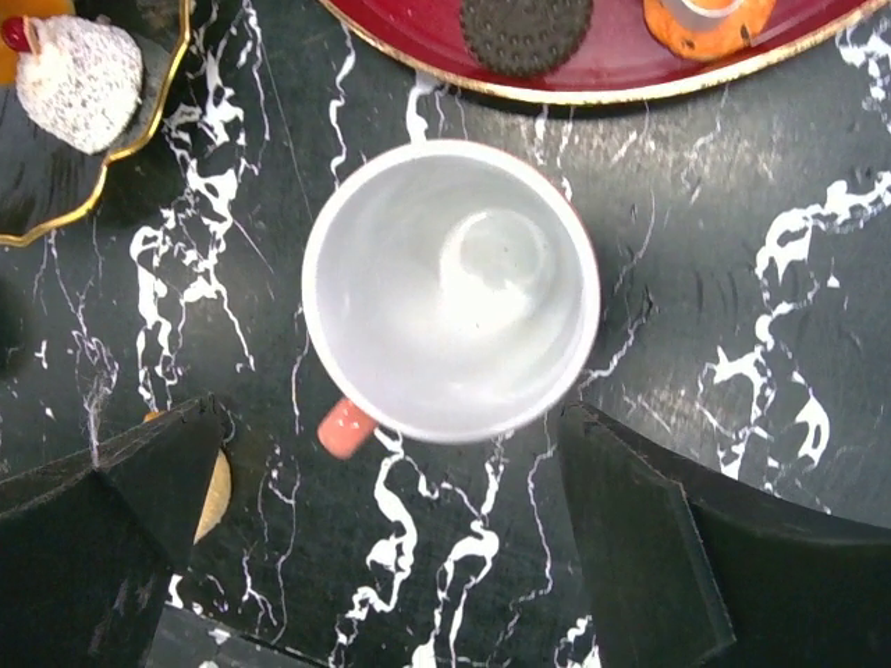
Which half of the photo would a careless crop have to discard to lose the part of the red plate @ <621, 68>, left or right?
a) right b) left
a)
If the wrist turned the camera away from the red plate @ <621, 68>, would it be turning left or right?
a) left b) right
a)
